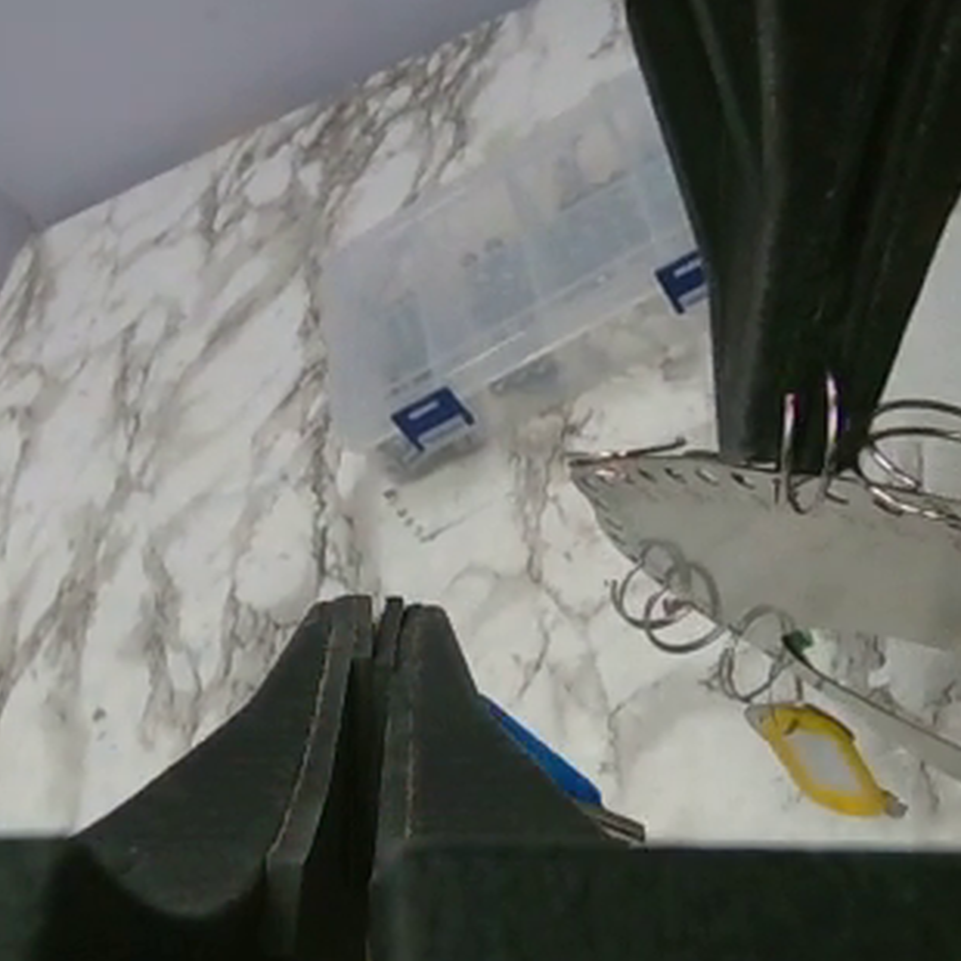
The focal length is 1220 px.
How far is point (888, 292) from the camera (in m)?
0.150
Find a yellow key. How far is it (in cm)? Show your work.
Location: (816, 748)
Opposite edges: (783, 704), (865, 816)
Size in pixels = √((865 - 783)² + (816 - 704)²) = 139 px
Real size ≈ 3.9 cm
Distance from the camera = focal length · real size / size in pixels = 1220 · 3.9 / 139 = 34.2 cm
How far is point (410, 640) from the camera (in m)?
0.128
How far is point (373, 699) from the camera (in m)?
0.110
